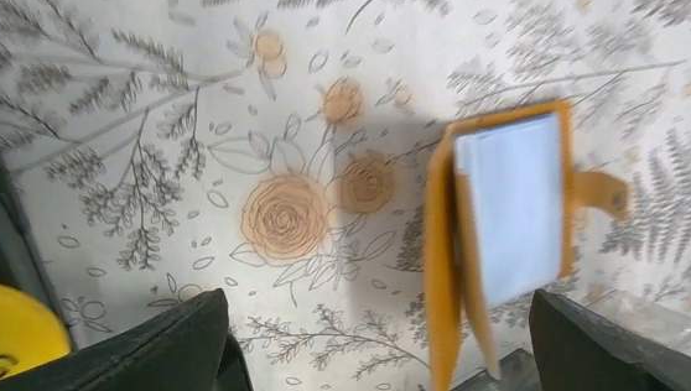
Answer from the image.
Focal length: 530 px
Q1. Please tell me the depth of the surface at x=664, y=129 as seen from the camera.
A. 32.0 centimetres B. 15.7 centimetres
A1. A. 32.0 centimetres

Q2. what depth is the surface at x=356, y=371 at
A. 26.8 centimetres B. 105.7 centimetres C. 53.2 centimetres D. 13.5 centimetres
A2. A. 26.8 centimetres

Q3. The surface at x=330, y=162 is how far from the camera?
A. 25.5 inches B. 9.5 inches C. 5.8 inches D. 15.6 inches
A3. B. 9.5 inches

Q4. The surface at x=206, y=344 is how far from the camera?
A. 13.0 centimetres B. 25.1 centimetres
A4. A. 13.0 centimetres

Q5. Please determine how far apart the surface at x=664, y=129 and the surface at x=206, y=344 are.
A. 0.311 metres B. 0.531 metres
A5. A. 0.311 metres

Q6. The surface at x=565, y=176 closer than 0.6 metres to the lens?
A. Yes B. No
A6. A. Yes

